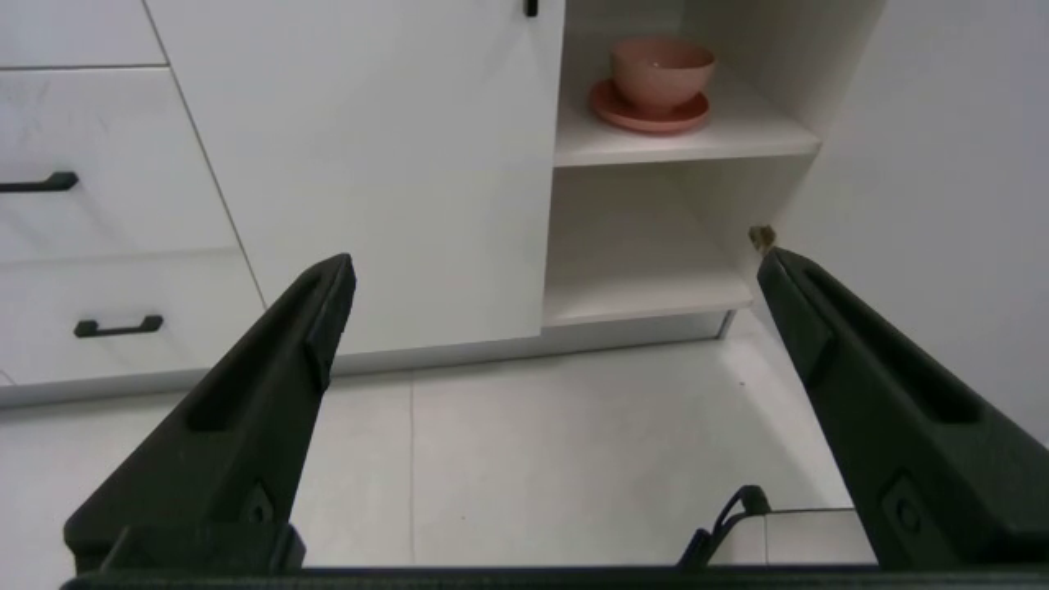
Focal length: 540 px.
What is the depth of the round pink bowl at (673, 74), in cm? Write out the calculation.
True size ≈ 13.0 cm
Opposite edges: (613, 74), (712, 74)
Apparent size = 712 − 613 = 99 px
Depth = focal length × true size / apparent size = 540 × 13.0 / 99 = 70.9 cm
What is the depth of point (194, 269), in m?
0.678
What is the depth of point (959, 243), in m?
0.572
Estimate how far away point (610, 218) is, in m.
1.036
